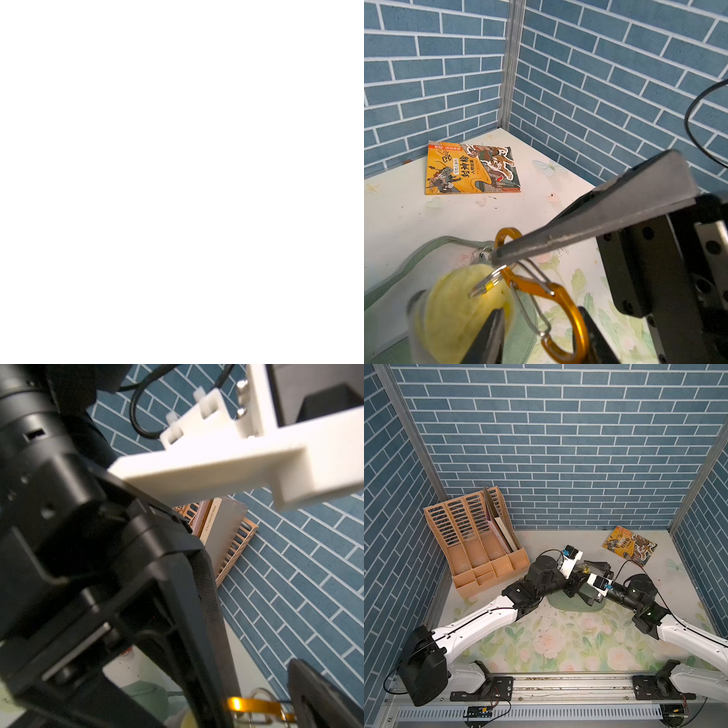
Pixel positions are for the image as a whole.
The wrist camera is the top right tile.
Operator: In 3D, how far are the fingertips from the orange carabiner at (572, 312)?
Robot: roughly 2.4 cm
